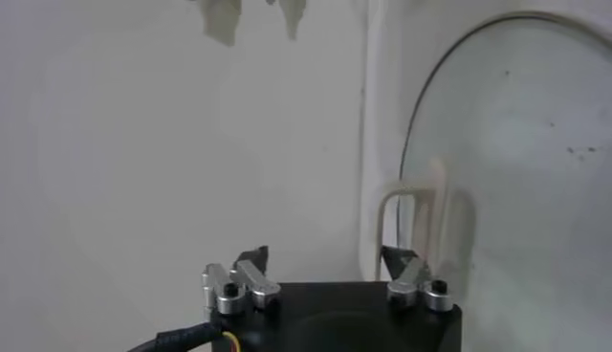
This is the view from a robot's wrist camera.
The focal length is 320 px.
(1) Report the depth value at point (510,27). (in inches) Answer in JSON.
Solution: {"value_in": 7.1}
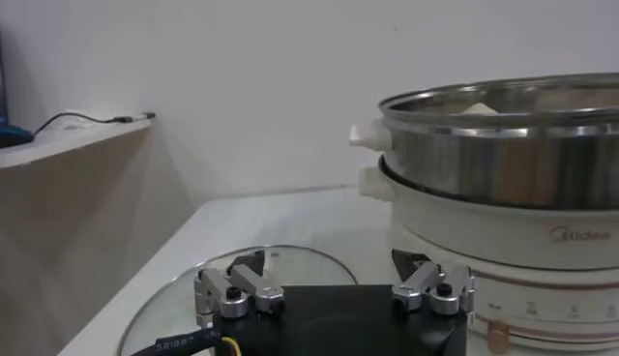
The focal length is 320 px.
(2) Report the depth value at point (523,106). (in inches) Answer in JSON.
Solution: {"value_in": 17.5}
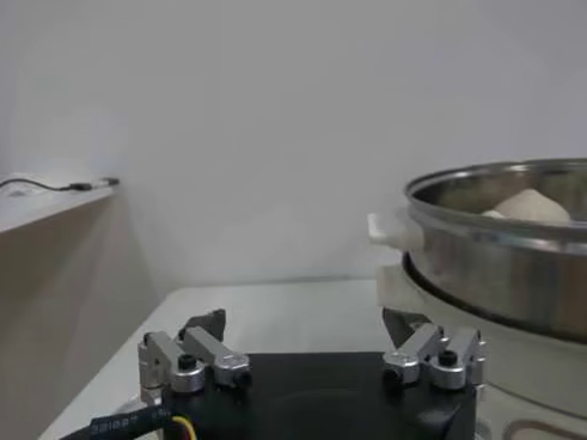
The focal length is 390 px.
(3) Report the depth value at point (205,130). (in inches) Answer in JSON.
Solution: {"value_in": 27.1}
